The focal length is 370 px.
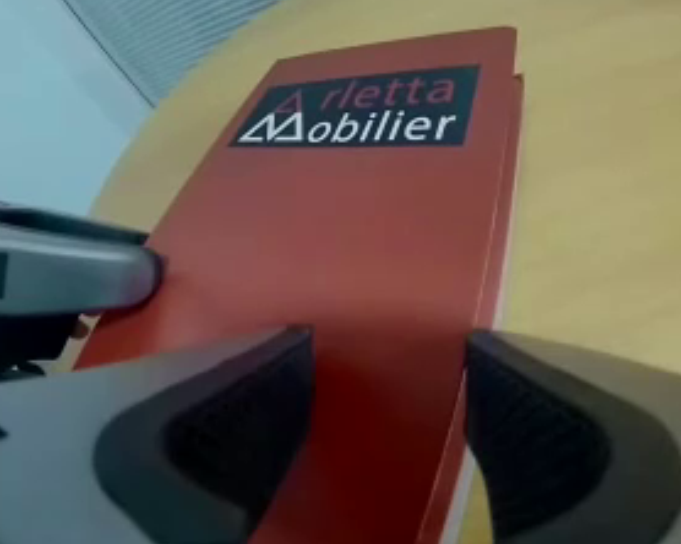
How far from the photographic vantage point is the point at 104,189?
450 mm

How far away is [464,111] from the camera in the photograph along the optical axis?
0.128 metres

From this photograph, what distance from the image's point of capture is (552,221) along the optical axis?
0.602ft

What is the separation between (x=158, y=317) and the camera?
0.162 metres

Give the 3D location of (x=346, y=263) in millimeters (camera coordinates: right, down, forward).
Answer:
(2, -3, 132)

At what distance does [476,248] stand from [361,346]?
4.9 centimetres

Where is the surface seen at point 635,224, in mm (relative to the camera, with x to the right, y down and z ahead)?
(153, -14, 160)

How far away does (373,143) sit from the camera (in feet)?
0.458

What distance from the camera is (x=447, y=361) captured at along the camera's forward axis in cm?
11.5

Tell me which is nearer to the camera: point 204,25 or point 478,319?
point 478,319

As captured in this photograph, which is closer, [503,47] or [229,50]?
[503,47]

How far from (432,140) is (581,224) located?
0.108 m

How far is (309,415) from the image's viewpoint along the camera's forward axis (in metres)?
0.127

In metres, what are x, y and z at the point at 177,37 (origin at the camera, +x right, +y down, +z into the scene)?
(-0.530, -0.673, 0.935)

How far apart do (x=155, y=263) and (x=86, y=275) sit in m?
0.030

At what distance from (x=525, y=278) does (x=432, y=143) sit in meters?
0.095

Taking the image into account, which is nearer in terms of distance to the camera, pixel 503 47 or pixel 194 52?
pixel 503 47

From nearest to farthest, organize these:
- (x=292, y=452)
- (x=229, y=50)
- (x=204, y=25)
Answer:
(x=292, y=452), (x=229, y=50), (x=204, y=25)

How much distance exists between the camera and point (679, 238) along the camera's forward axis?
146mm

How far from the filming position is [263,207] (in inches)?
5.94

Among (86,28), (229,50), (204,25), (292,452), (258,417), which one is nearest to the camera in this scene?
(258,417)

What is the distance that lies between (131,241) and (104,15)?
1237 millimetres
